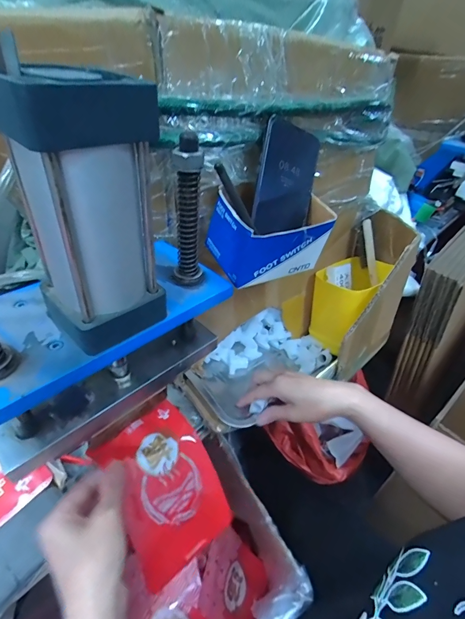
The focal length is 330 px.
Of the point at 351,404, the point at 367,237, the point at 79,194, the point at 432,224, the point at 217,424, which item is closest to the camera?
the point at 79,194

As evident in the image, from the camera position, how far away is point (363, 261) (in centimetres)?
58.8

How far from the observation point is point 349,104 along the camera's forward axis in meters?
0.428

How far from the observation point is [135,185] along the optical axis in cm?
21.1

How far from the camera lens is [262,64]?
1.103ft

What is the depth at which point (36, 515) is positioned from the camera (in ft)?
1.108

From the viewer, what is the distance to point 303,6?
15.17 inches

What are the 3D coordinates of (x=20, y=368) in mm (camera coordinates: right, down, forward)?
(-150, 42, 232)

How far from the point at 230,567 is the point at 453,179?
50.91 inches

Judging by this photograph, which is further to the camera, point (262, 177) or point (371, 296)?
point (371, 296)

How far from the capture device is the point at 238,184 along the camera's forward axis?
14.73 inches

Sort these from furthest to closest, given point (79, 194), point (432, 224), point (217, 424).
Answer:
point (432, 224) → point (217, 424) → point (79, 194)

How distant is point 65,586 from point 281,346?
16.62 inches

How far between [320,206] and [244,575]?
1.898 feet

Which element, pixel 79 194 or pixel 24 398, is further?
pixel 24 398

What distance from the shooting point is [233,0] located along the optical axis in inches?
13.35

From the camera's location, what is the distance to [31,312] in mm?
278

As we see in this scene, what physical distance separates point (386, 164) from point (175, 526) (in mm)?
1108

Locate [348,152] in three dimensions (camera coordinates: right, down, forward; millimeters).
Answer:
(168, -227, 472)

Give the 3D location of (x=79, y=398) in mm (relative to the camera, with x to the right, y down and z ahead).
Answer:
(-147, 86, 314)

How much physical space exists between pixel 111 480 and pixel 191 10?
0.466 m

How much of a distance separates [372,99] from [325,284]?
26.7cm

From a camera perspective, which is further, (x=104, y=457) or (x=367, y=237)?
(x=367, y=237)
